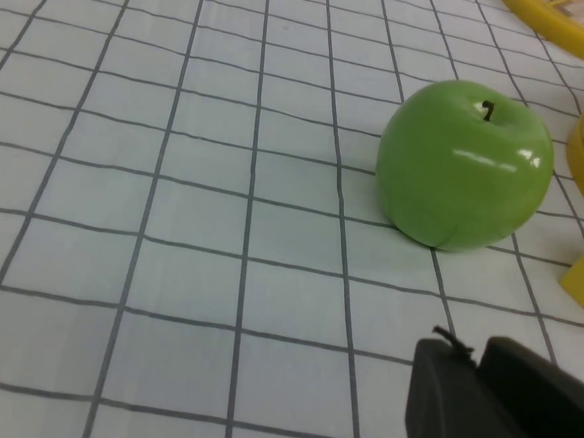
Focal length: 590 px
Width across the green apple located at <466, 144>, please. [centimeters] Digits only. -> 7.7
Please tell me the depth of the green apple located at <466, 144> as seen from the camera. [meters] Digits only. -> 0.259
